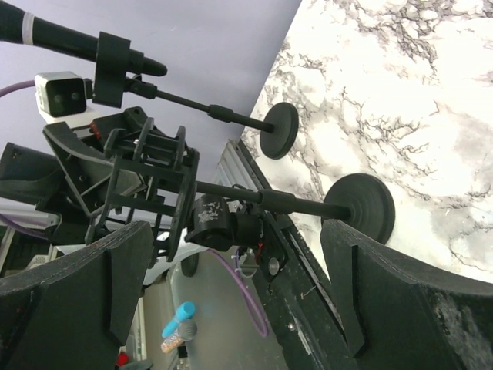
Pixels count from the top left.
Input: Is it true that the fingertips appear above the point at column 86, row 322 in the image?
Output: Yes.
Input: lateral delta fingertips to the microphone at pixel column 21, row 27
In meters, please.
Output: Left 0.261 meters.
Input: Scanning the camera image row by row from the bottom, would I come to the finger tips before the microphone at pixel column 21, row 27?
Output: Yes.
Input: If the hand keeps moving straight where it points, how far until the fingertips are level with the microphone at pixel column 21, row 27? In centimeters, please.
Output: Approx. 29.4 centimeters.
